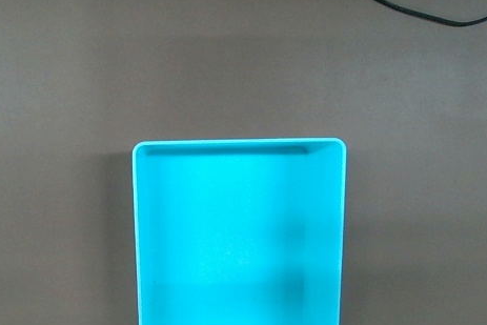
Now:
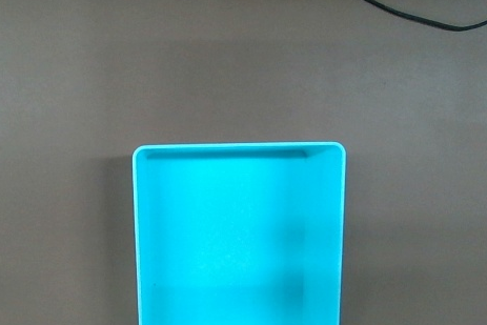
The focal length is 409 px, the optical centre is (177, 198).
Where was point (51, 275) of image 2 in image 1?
[50, 271]
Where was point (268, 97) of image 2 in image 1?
[269, 93]
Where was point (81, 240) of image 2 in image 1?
[81, 236]
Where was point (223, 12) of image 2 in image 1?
[223, 7]
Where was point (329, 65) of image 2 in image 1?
[330, 61]
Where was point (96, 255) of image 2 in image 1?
[96, 251]
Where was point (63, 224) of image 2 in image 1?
[63, 221]
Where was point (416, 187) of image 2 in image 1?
[416, 184]
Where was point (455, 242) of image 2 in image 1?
[456, 239]
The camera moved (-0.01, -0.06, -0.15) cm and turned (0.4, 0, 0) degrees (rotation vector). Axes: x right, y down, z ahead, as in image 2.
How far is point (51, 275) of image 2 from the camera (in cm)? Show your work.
Same point in image 1: (50, 271)
Lens distortion: small
With the camera's turn undone = (50, 271) rotated by (-0.4, 0, 0) degrees = (50, 274)
Disparity in x = 50 - 51 = -1 px, too small to triangulate
Depth by eye: about 56.9 cm
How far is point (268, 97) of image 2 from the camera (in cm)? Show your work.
Same point in image 1: (269, 93)
Lens distortion: small
With the camera's turn undone = (269, 93) rotated by (-0.4, 0, 0) degrees = (269, 96)
Disparity in x = 269 - 268 = 1 px, too small to triangulate
Depth by eye: about 54.2 cm
